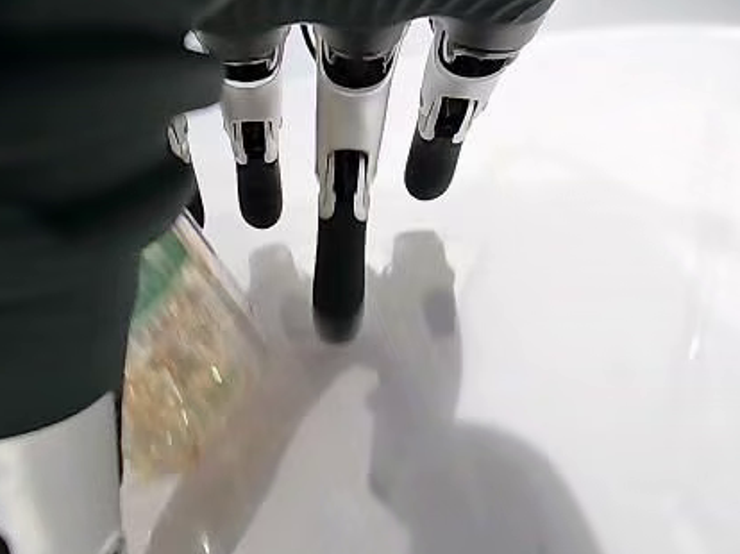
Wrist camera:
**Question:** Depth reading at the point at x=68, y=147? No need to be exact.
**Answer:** 50mm.

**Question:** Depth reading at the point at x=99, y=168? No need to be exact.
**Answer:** 53mm.

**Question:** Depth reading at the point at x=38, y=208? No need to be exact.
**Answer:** 50mm.

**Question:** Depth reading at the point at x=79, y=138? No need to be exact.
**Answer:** 50mm.

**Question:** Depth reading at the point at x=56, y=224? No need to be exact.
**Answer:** 52mm.

